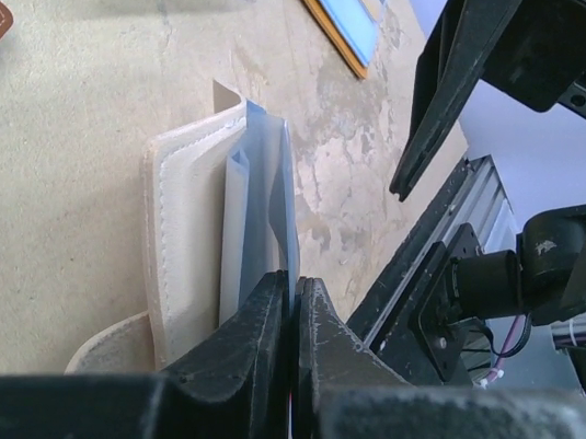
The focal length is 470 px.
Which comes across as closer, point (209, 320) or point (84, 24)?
point (209, 320)

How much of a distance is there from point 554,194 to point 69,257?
66.5 cm

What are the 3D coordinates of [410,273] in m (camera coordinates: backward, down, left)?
(-0.428, 0.049, -0.108)

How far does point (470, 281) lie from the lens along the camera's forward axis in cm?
43.4

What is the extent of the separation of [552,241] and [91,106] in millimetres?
360

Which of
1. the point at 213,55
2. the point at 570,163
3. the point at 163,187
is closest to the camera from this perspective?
the point at 163,187

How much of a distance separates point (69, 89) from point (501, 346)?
481 mm

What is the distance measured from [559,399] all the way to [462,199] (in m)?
0.58

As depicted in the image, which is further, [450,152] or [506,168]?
[506,168]

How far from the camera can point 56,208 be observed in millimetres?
204

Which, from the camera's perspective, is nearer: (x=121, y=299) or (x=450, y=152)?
(x=121, y=299)

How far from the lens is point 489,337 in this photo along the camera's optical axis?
0.45 m

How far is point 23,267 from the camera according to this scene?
0.19 metres

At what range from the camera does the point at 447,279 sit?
0.45m

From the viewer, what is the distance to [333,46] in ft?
1.37

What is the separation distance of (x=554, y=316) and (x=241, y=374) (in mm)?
372

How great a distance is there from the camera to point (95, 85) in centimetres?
23.2

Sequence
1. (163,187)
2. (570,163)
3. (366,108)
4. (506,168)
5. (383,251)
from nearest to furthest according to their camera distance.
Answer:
1. (163,187)
2. (383,251)
3. (366,108)
4. (570,163)
5. (506,168)

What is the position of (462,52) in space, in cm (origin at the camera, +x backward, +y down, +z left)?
(-14.8, -5.5, -5.5)

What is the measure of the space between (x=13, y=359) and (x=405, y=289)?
31.1cm

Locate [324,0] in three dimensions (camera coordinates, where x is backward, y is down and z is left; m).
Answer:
(-0.405, -0.191, -0.028)

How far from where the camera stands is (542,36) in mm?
172

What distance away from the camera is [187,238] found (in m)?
0.10
